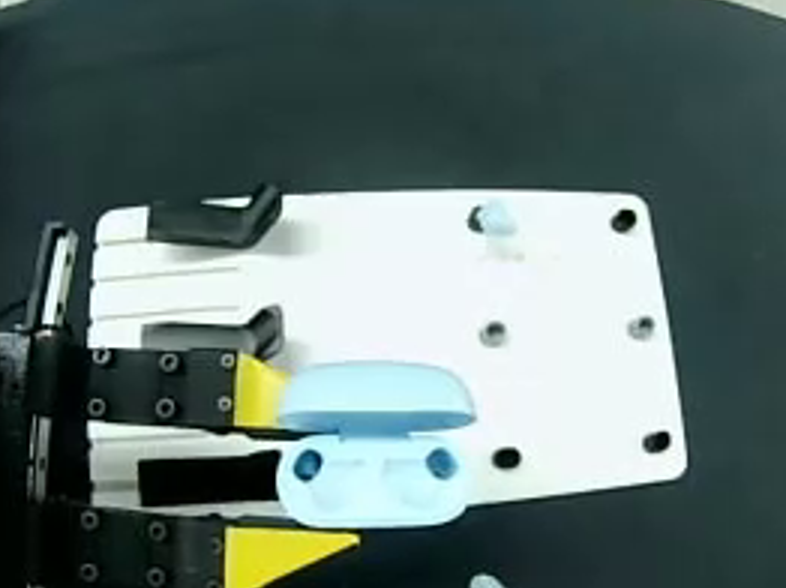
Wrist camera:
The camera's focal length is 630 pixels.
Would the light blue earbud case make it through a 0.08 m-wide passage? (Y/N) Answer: Y.
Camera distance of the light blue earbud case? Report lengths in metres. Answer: 0.153 m.
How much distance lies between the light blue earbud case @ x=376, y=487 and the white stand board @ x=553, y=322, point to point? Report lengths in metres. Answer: 0.184 m.
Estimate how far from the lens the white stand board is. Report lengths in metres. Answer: 0.317 m.
